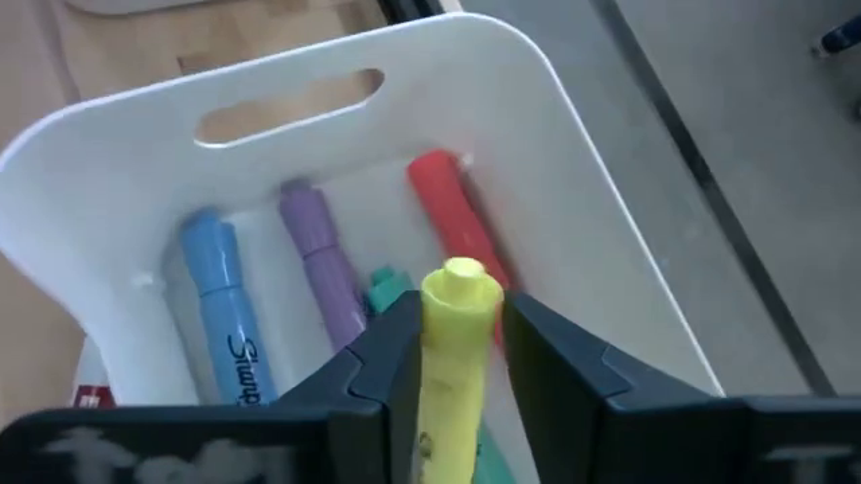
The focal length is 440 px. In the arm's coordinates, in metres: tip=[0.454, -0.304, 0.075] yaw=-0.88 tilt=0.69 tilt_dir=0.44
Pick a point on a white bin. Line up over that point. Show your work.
White bin: pixel (109, 174)
Spot straight below the gripper: (470, 313)
Gap right in the picture ≈ -0.089 m
Gap up in the picture ≈ 0.032 m
Picture right, in the arm's axes = (cos(yaw), sin(yaw)) = (cos(-0.88), sin(-0.88)) = (0.637, -0.771)
Picture up, in the arm's axes = (-sin(yaw), cos(yaw)) = (0.771, 0.637)
Move = gap right × picture right + gap up × picture up = -0.089 × (0.637, -0.771) + 0.032 × (0.771, 0.637) = (-0.032, 0.089) m
Target = tip + move = (0.454, -0.304) + (-0.032, 0.089) = (0.422, -0.215) m
Distance to move = √((-0.032)² + 0.089²) = 0.095 m
Already lined up (within 0.02 m)? 0.095 ≥ 0.02, so no
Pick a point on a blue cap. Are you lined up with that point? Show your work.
Blue cap: pixel (207, 237)
Spot straight below the gripper: (470, 313)
Gap right in the picture ≈ -0.077 m
Gap up in the picture ≈ 0.030 m
Picture right, in the arm's axes = (cos(yaw), sin(yaw)) = (cos(-0.88), sin(-0.88)) = (0.637, -0.771)
Picture up, in the arm's axes = (-sin(yaw), cos(yaw)) = (0.771, 0.637)
Move = gap right × picture right + gap up × picture up = -0.077 × (0.637, -0.771) + 0.030 × (0.771, 0.637) = (-0.026, 0.078) m
Target = tip + move = (0.454, -0.304) + (-0.026, 0.078) = (0.428, -0.226) m
Distance to move = √((-0.026)² + 0.078²) = 0.082 m
Lined up (within 0.02 m)? 0.082 ≥ 0.02, so no
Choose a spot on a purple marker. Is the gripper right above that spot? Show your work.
Purple marker: pixel (303, 209)
Spot straight below the gripper: (470, 313)
Gap right in the picture ≈ -0.047 m
Gap up in the picture ≈ 0.044 m
Picture right, in the arm's axes = (cos(yaw), sin(yaw)) = (cos(-0.88), sin(-0.88)) = (0.637, -0.771)
Picture up, in the arm's axes = (-sin(yaw), cos(yaw)) = (0.771, 0.637)
Move = gap right × picture right + gap up × picture up = -0.047 × (0.637, -0.771) + 0.044 × (0.771, 0.637) = (0.004, 0.064) m
Target = tip + move = (0.454, -0.304) + (0.004, 0.064) = (0.458, -0.240) m
Distance to move = √(0.004² + 0.064²) = 0.064 m
Lined up (within 0.02 m)? 0.064 ≥ 0.02, so no
